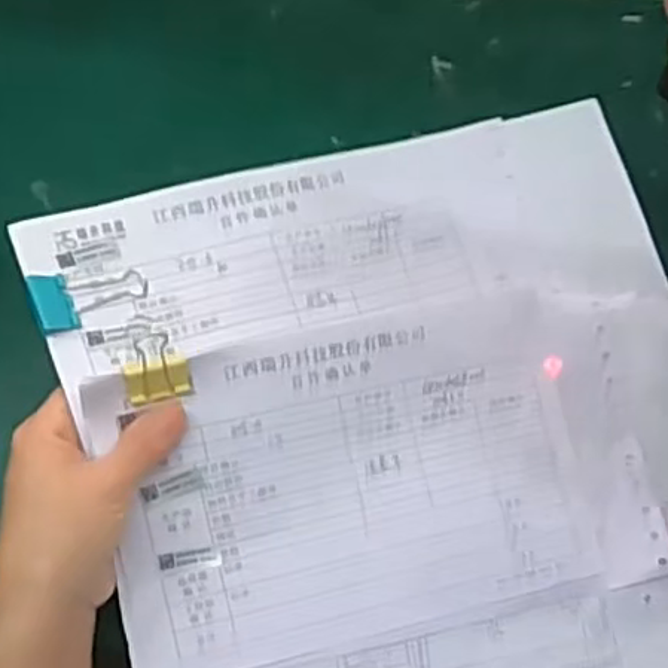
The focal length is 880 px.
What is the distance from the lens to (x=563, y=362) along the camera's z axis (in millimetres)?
412

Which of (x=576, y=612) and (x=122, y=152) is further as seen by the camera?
(x=122, y=152)

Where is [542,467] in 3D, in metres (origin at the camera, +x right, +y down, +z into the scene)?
(0.097, 0.062, 0.400)

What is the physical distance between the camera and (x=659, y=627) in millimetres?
376

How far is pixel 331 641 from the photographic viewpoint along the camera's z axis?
1.224ft

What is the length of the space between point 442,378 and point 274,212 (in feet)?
0.357

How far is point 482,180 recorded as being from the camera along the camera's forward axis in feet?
1.483

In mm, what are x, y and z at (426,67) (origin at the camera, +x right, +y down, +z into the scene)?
(52, -142, 507)

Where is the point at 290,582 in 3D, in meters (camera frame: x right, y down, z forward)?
(-0.019, 0.110, 0.379)

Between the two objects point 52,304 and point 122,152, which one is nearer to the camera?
point 52,304

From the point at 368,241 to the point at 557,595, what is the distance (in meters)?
0.189

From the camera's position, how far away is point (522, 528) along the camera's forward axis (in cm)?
39.0

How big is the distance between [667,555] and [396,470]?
0.129 metres

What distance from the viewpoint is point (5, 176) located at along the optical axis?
0.488 metres

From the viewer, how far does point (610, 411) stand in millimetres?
409

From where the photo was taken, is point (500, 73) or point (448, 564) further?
point (500, 73)

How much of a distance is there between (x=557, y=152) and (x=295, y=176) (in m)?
0.134

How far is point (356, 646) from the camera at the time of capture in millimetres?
373

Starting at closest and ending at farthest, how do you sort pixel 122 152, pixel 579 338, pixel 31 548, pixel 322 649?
1. pixel 31 548
2. pixel 322 649
3. pixel 579 338
4. pixel 122 152

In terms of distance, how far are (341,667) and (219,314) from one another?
16.5 centimetres

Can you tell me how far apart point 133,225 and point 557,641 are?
0.869ft

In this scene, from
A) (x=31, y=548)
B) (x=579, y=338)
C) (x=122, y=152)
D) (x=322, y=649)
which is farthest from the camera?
(x=122, y=152)

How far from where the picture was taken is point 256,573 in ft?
1.242
